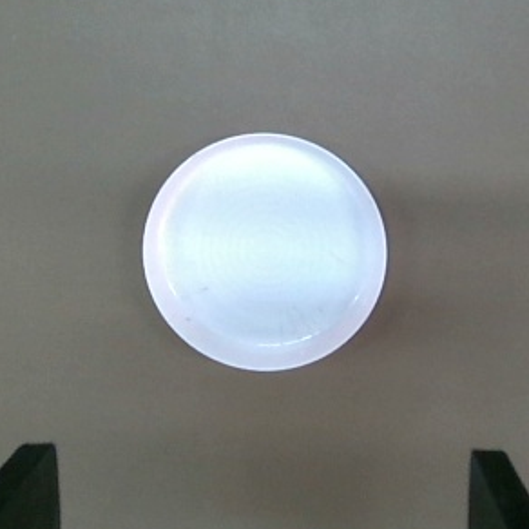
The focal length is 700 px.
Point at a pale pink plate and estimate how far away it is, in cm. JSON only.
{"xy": [267, 249], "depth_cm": 54.2}
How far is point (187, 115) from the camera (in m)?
0.537
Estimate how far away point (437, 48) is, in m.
0.528
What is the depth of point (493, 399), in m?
0.570
